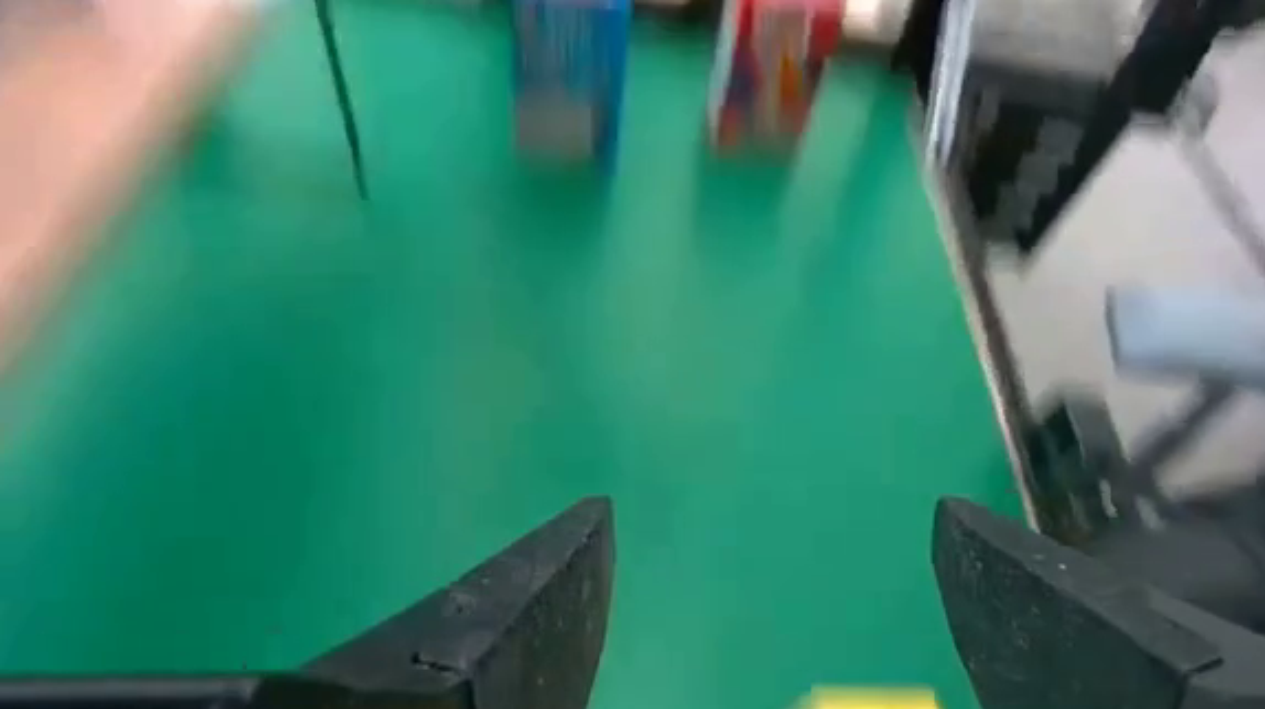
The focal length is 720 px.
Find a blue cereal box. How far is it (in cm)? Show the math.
Location: (565, 139)
Edges: (514, 82), (622, 82)
Size in the image = 622 - 514 = 108 px
True size ≈ 7.0 cm
Depth = focal length * true size / size in the image = 720 * 7.0 / 108 = 46.7 cm
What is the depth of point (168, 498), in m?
0.322
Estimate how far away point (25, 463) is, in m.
0.320
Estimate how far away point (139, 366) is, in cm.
35.8
